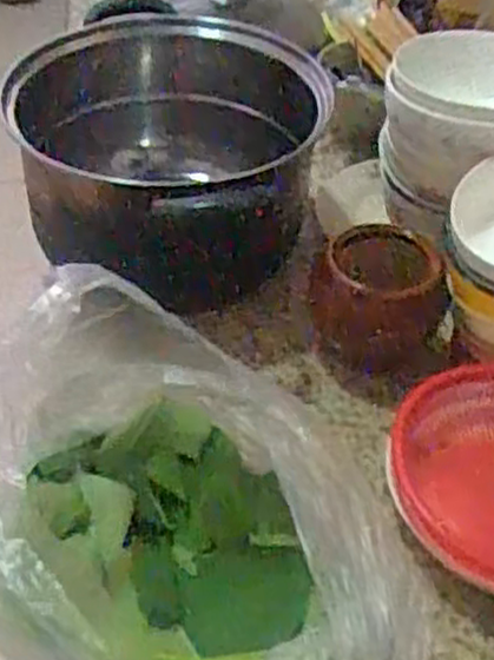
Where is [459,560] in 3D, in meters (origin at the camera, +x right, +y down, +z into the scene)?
(0.140, 0.152, 0.605)

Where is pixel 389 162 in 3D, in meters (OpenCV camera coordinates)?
(0.123, -0.146, 0.758)

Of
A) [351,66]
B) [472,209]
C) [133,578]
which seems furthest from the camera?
[351,66]

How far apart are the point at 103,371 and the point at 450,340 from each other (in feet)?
0.932

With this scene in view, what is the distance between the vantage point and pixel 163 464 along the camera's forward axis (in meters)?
0.639

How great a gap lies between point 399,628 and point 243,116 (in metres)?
0.583

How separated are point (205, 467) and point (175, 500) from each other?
3.5cm

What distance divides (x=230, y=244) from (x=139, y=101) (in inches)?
9.51

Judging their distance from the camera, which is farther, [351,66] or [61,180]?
[351,66]

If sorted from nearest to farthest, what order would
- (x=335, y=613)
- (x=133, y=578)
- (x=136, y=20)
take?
(x=335, y=613), (x=133, y=578), (x=136, y=20)

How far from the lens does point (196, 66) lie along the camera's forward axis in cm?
86.2

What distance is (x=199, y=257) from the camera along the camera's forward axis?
0.773 metres

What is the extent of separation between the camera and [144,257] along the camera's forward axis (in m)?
0.776

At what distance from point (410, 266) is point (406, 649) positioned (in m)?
0.307

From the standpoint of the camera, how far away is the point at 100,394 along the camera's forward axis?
620 millimetres

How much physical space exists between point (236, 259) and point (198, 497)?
0.758 ft

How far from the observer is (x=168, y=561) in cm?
59.4

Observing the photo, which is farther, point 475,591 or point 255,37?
point 255,37

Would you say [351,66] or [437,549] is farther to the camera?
[351,66]

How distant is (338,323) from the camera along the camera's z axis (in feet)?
2.444

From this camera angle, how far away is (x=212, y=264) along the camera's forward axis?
0.777 metres

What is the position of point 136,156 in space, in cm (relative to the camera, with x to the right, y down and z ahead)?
(-12.1, -19.0, 94.0)

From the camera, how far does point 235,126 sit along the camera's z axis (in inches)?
37.12
